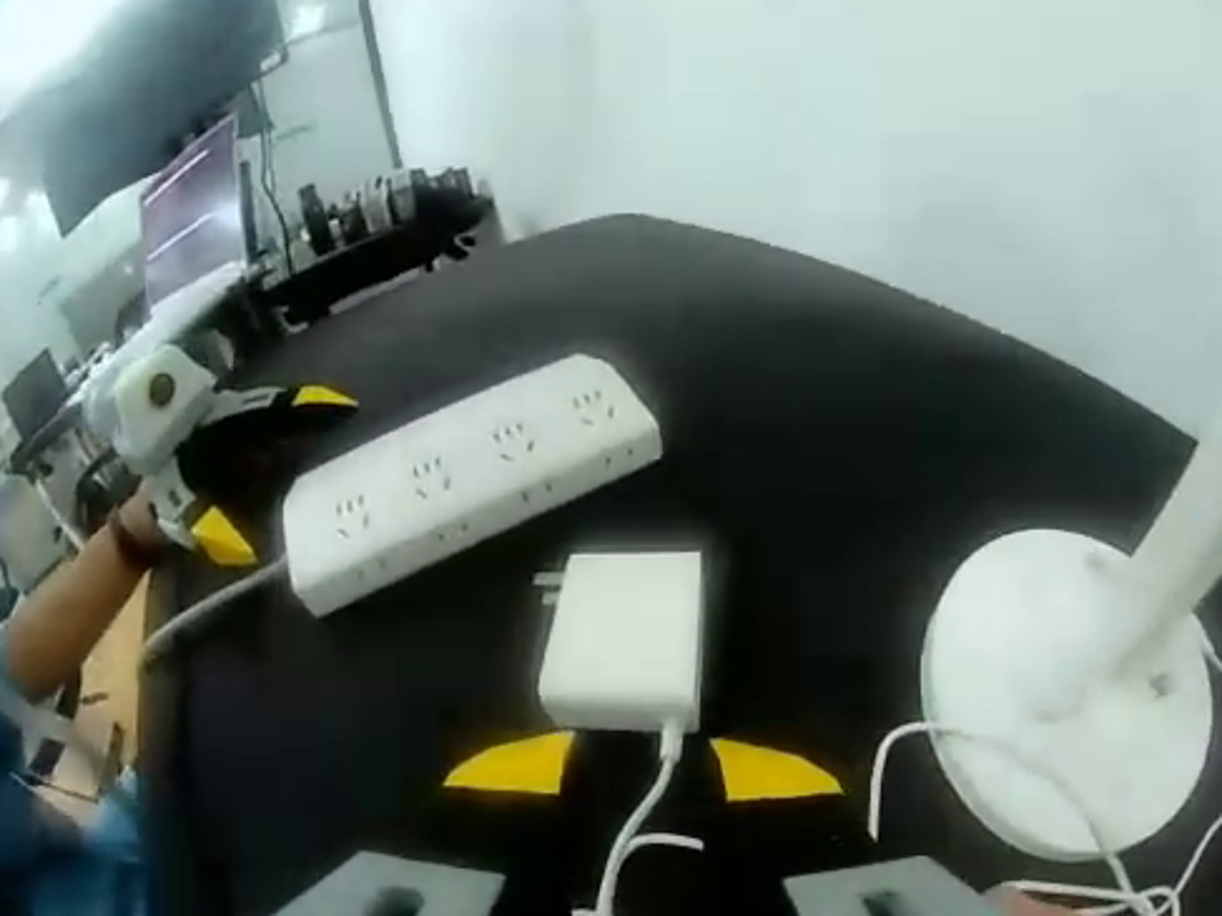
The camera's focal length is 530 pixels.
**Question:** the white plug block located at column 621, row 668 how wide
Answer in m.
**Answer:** 0.052 m.

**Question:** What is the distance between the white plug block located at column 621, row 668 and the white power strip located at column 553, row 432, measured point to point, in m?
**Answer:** 0.135 m.

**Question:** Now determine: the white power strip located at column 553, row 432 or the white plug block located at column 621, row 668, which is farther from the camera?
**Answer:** The white power strip.

